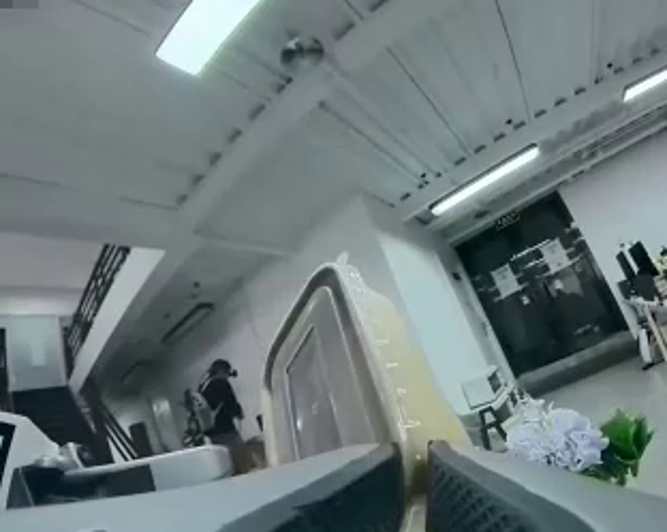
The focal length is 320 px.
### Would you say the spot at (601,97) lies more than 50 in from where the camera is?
Yes.

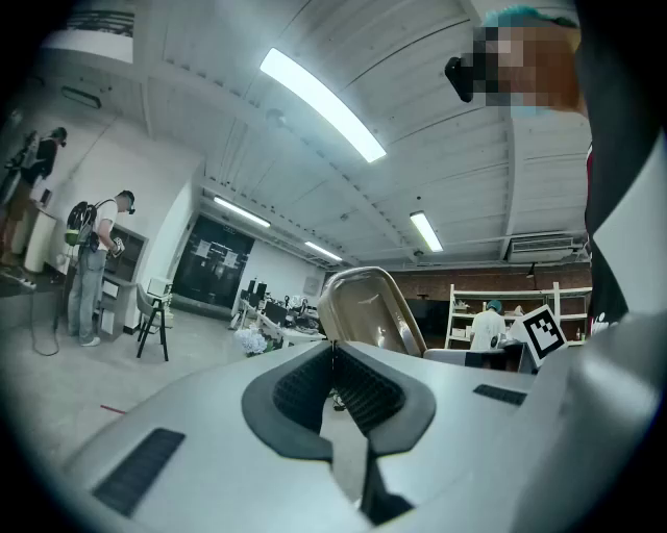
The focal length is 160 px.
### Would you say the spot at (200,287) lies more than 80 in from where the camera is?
Yes.

